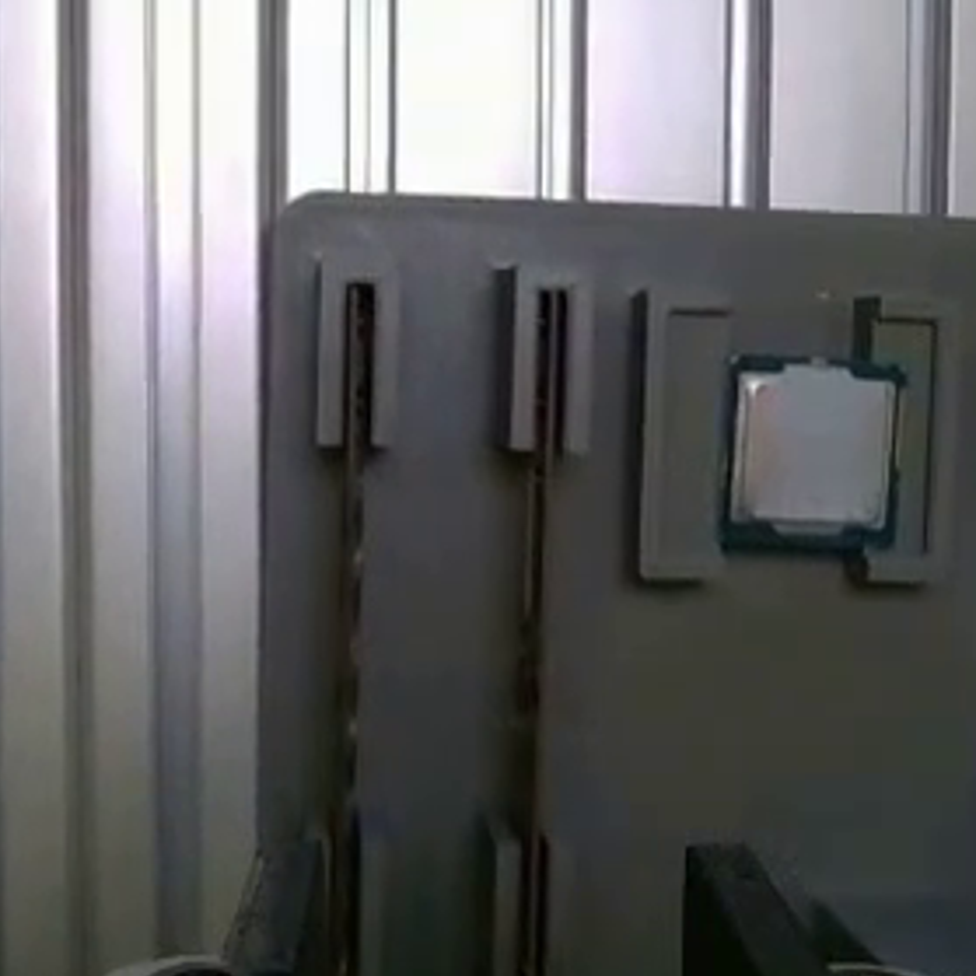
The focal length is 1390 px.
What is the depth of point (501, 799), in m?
0.282
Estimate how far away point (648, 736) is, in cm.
28.4
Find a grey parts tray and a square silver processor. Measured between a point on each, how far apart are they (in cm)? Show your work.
Grey parts tray: pixel (494, 376), depth ≈ 27.7 cm
Square silver processor: pixel (813, 421), depth ≈ 27.2 cm
Gap in the image plane ≈ 6.3 cm
Depth gap = 27.7 − 27.2 = 0.5 cm
Distance = √(gap in the image plane² + depth gap²) = √(6.3² + 0.5²) = 6.3 cm
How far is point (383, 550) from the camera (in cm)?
27.8
